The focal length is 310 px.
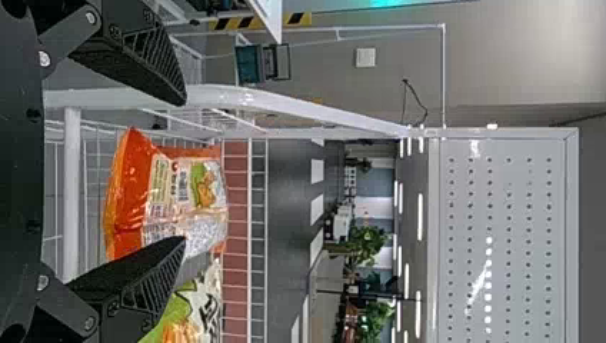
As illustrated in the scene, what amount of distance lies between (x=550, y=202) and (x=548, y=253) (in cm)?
7.2

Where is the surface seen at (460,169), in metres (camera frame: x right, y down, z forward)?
(0.225, -0.001, 0.439)

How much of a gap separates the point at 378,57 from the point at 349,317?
6603mm

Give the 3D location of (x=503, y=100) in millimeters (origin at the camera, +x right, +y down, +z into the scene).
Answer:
(1236, -429, 1891)

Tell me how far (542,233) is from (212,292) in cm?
46.7

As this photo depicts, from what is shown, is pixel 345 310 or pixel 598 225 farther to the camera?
pixel 345 310

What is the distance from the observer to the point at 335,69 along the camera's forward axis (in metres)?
2.108

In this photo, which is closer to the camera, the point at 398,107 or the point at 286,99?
the point at 286,99

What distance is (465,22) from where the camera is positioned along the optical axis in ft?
6.319

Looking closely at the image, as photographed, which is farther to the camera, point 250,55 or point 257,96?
point 250,55

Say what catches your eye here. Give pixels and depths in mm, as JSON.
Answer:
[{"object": "orange bag", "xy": [167, 196], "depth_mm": 305}]

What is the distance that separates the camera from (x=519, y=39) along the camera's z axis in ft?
6.101

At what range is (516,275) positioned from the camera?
0.430 metres

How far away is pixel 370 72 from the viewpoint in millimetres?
2060

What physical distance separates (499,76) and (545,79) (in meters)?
0.251

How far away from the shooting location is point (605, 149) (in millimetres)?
1991

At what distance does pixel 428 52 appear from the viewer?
1979mm

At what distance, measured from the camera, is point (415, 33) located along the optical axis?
1.993 m
